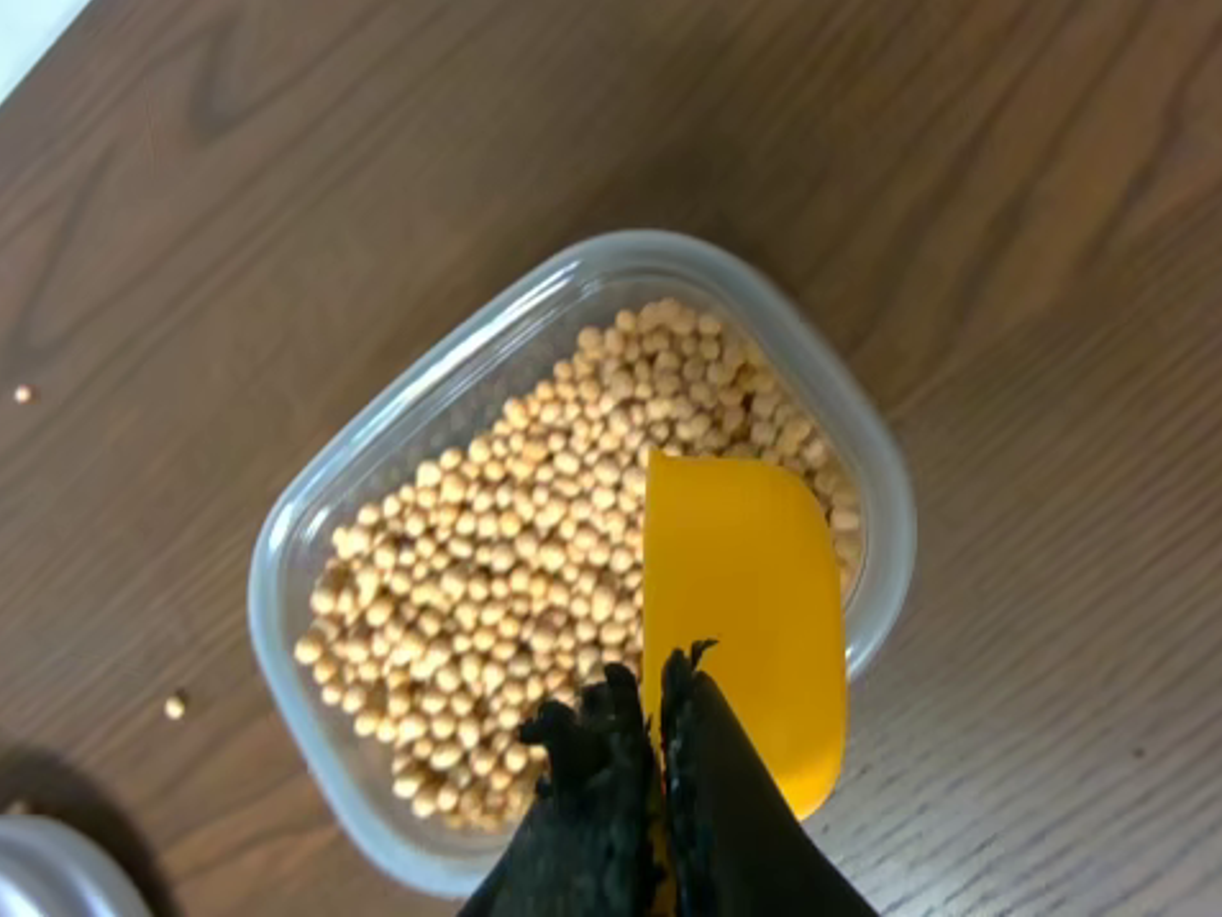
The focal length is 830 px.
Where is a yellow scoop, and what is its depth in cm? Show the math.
Location: (741, 554)
Opposite edges: (644, 633), (844, 633)
Apparent size = 844 - 644 = 200 px
Actual size ~ 3.0 cm
Depth = focal length * actual size / apparent size = 830 * 3.0 / 200 = 12.4 cm
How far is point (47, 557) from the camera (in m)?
0.342
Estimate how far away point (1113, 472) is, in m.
0.222
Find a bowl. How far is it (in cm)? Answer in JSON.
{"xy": [626, 267], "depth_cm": 19.4}
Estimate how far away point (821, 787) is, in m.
0.120
